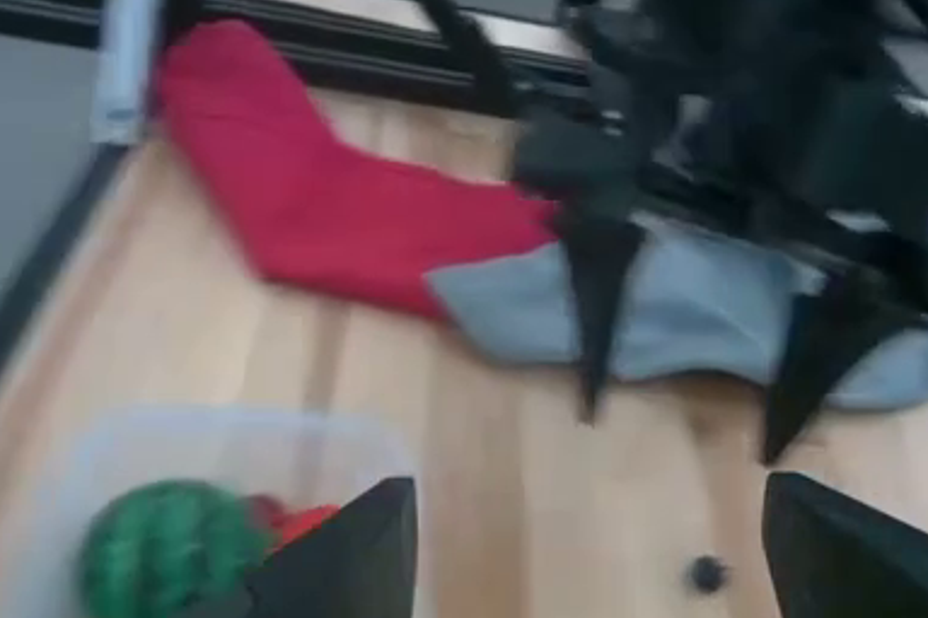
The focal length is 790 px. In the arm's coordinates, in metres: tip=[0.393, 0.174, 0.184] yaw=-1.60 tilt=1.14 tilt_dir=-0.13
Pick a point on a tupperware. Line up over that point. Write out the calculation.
Tupperware: pixel (279, 450)
Spot straight below the gripper: below the picture
Error right in the picture ≈ -0.069 m
Error up in the picture ≈ 0.121 m
Picture right, in the arm's axes = (cos(yaw), sin(yaw)) = (cos(-1.60), sin(-1.60)) = (-0.029, -1.000)
Picture up, in the arm's axes = (-sin(yaw), cos(yaw)) = (1.000, -0.029)
Move = error right × picture right + error up × picture up = -0.069 × (-0.029, -1.000) + 0.121 × (1.000, -0.029) = (0.123, 0.065) m
Target = tip + move = (0.393, 0.174) + (0.123, 0.065) = (0.516, 0.239) m
Distance to move = √(0.123² + 0.065²) = 0.139 m
Lined up to begin with (within 0.02 m)? 0.139 ≥ 0.02, so no
